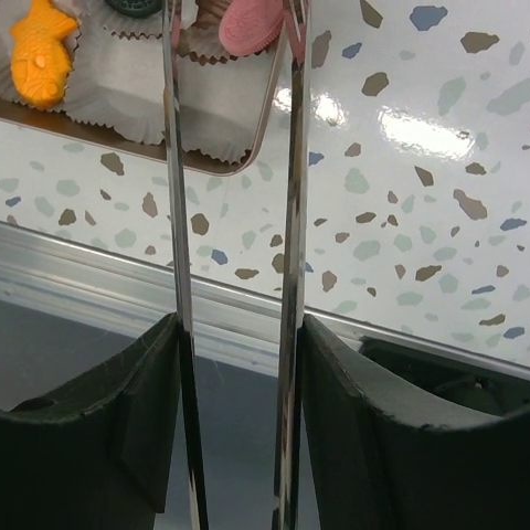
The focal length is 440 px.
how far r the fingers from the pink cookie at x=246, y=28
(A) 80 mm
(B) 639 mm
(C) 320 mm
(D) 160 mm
(D) 160 mm
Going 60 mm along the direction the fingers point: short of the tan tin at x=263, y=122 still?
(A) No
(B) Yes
(B) Yes
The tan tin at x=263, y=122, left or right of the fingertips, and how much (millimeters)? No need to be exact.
12 mm to the right
